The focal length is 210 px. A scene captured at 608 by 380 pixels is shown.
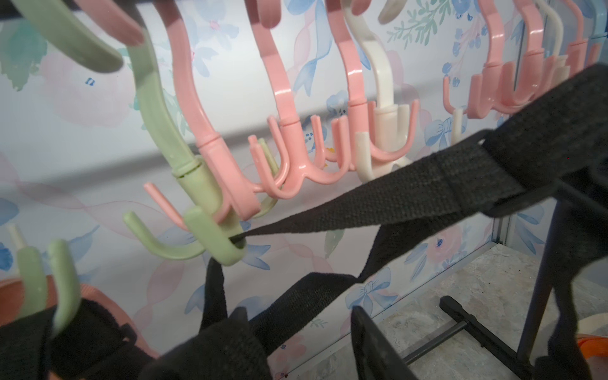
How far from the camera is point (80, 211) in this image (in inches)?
10.55

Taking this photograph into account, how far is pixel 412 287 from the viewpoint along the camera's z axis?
60.2cm

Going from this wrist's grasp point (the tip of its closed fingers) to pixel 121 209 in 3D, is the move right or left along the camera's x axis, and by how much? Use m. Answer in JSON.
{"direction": "left", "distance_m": 0.241}

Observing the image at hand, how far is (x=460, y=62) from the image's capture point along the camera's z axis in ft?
1.520

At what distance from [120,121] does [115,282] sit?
0.695ft

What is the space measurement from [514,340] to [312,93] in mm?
615

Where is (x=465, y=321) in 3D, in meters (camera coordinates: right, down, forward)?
(0.369, 0.266, 0.470)

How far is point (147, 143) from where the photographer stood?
281 mm

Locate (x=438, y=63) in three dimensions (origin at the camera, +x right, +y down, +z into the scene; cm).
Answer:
(28.9, -25.3, 44.1)

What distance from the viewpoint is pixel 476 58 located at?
18.73 inches

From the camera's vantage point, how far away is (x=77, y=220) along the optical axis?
0.884 feet

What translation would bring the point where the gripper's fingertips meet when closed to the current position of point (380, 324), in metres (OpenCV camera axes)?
(0.199, 0.251, 0.429)

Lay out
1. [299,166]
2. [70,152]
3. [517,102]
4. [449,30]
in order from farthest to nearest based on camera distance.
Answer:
[449,30], [70,152], [517,102], [299,166]

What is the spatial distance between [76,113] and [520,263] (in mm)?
977

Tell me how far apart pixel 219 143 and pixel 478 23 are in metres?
0.634

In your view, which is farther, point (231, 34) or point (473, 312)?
point (473, 312)

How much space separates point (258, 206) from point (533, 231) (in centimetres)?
89.6

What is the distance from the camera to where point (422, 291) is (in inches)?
22.81

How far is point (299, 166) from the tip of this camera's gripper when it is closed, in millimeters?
69

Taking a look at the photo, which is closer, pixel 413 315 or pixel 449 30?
pixel 449 30

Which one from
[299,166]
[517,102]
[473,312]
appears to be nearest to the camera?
[299,166]

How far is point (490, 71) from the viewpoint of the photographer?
0.544ft

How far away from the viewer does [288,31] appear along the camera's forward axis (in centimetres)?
31.9

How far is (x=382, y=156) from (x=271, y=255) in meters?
0.314

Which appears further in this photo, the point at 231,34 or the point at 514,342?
the point at 514,342

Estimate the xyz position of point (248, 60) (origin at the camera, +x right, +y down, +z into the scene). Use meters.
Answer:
(-0.074, -0.180, 0.307)

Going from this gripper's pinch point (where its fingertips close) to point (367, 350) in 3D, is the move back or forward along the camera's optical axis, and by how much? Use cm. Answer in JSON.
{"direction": "back", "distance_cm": 2.3}
